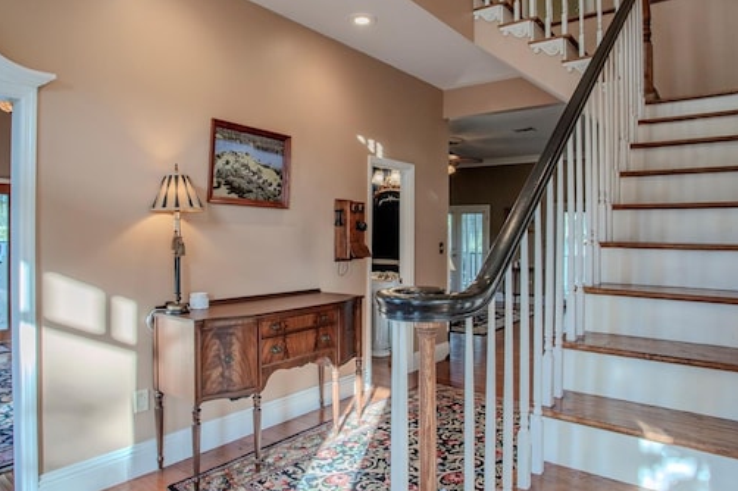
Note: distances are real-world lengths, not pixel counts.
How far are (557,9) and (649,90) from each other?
3.43m

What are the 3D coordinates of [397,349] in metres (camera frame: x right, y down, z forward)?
(0.06, 0.23, 1.11)

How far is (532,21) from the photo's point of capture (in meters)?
3.56

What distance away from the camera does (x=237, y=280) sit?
3.17 meters

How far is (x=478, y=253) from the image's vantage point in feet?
30.8

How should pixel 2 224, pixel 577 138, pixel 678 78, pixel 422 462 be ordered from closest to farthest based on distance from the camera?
pixel 422 462
pixel 577 138
pixel 678 78
pixel 2 224

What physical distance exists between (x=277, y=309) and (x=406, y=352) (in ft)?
6.02

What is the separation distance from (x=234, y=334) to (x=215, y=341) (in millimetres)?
107

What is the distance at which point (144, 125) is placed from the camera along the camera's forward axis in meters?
2.69

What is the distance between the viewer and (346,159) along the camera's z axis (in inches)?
157

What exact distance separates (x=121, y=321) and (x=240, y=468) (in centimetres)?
101

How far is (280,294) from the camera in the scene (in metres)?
3.45

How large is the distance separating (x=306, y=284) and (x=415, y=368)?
1.53 m

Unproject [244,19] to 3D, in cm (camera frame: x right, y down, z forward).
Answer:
(-80, -145, 318)

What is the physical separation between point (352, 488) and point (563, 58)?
10.3 ft

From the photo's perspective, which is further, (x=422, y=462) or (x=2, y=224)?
(x=2, y=224)

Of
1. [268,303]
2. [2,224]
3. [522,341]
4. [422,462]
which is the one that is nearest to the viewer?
[422,462]

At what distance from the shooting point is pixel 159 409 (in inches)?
106

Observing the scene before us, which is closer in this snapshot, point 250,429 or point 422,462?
point 422,462

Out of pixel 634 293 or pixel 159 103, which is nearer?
pixel 634 293

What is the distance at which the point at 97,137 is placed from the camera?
2.50m

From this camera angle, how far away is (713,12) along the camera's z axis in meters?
4.07

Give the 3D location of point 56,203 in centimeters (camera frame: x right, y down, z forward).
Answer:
(-148, -20, 236)
